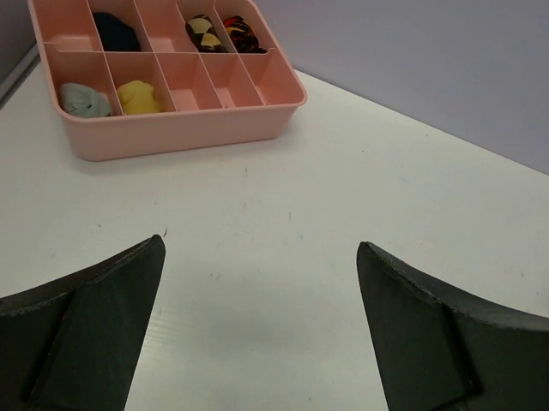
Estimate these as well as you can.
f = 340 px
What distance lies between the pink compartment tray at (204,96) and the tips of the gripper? 0.387 meters
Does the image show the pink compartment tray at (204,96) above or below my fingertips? above
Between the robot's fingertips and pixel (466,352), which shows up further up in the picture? the robot's fingertips
